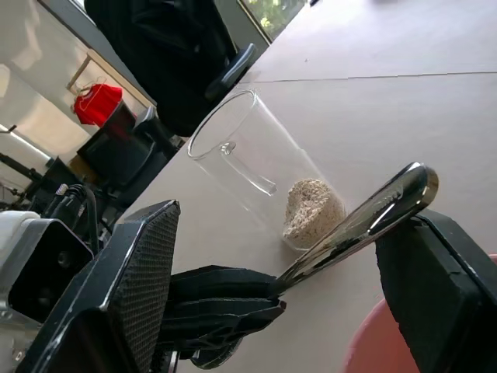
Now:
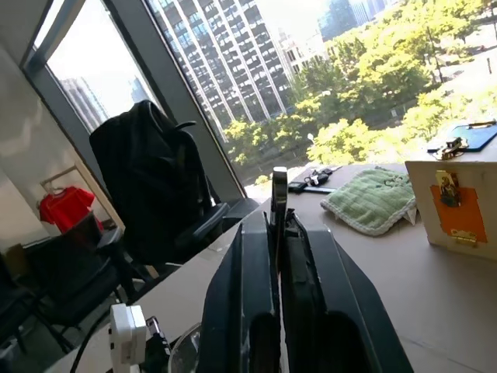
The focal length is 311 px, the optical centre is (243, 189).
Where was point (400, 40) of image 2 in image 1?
out of view
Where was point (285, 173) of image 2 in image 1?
moved
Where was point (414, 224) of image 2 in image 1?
out of view
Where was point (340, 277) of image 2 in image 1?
on the gripper
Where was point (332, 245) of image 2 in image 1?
on the gripper
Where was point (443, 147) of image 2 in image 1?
out of view
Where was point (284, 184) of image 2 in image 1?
moved
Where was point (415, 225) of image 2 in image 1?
out of view
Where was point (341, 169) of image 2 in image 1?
out of view
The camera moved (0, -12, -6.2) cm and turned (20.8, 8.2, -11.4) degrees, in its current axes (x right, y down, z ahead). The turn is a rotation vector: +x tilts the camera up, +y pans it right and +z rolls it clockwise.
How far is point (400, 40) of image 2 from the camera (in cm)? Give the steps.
Same point in image 1: out of view, so can't triangulate
Estimated depth ≈ 120.5 cm
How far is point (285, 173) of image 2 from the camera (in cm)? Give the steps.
Same point in image 1: it moved, so can't triangulate
Estimated depth ≈ 8.7 cm
